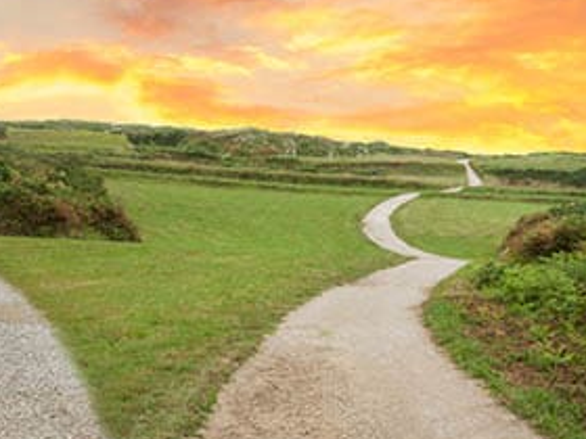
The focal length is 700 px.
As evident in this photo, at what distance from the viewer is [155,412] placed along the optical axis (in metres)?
11.6

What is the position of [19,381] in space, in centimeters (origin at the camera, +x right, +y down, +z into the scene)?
(-509, 304, 1256)

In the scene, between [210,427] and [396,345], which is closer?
[210,427]

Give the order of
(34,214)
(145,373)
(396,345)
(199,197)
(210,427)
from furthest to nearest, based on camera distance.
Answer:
(199,197)
(34,214)
(396,345)
(145,373)
(210,427)

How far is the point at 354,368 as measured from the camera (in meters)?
15.2

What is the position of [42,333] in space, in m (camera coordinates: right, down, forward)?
(-5.88, 2.70, 15.93)

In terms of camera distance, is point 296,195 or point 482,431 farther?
point 296,195

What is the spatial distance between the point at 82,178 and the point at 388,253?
18.6 metres

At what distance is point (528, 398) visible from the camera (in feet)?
42.8

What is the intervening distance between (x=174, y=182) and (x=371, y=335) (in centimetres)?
5834

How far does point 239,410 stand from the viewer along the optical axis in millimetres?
12346

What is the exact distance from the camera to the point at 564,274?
66.2ft

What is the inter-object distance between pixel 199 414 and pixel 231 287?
1144cm

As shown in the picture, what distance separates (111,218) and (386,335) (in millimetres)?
23176

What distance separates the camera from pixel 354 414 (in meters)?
12.5

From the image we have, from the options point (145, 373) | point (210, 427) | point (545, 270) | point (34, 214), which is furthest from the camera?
point (34, 214)

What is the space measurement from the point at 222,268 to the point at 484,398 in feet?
51.5

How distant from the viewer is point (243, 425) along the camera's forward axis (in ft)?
38.5

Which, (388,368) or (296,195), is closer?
(388,368)

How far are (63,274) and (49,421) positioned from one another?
42.6 ft

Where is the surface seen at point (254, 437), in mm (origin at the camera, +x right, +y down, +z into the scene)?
(-646, 3484, 11298)

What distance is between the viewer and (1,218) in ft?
109

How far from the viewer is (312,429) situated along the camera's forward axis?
11814 mm
